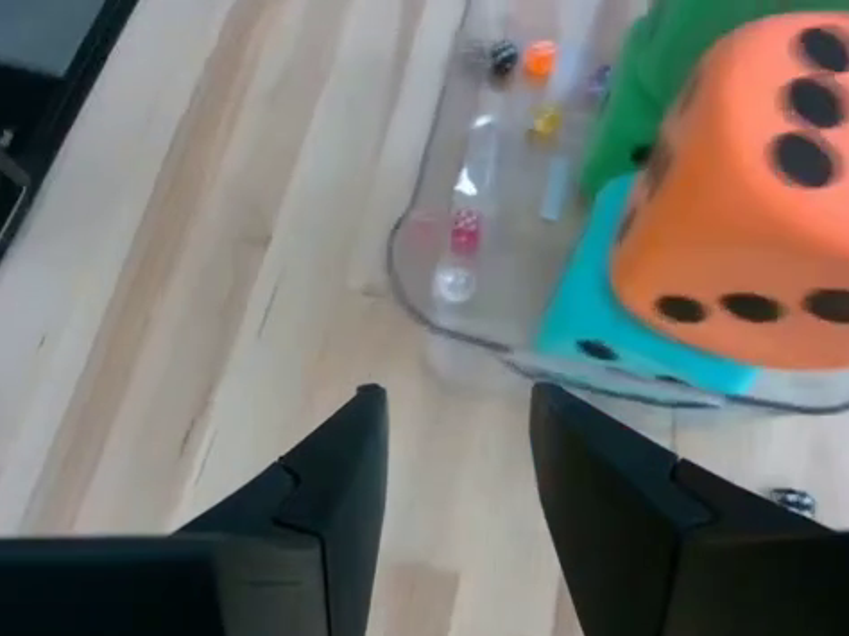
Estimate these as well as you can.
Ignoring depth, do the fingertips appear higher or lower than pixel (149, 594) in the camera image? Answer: higher
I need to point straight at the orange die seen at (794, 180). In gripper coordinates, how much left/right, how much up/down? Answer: right 3.2 inches / up 1.5 inches
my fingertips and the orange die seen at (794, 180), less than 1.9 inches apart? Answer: no
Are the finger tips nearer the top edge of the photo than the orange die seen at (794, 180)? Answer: no
